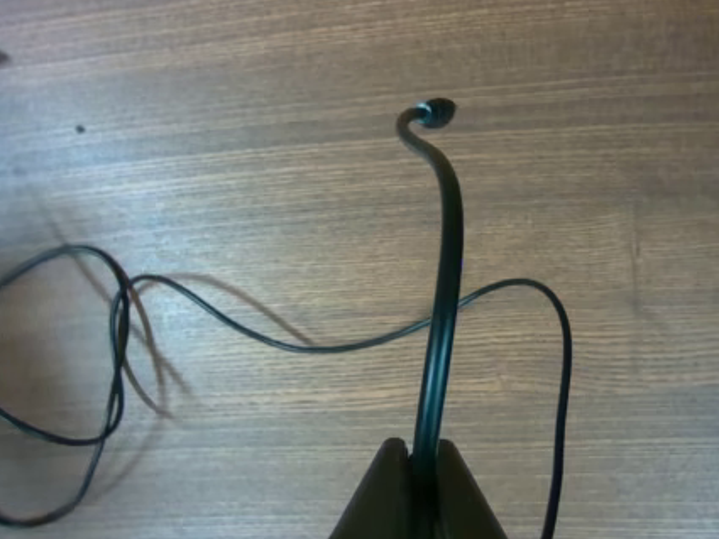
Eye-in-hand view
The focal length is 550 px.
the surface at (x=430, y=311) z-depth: 302 mm
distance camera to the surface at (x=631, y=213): 283 mm
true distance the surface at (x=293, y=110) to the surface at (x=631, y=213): 197 mm
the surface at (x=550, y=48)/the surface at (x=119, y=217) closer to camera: The surface at (x=550, y=48)
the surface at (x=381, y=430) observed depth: 306 mm
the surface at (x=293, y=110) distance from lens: 318 mm
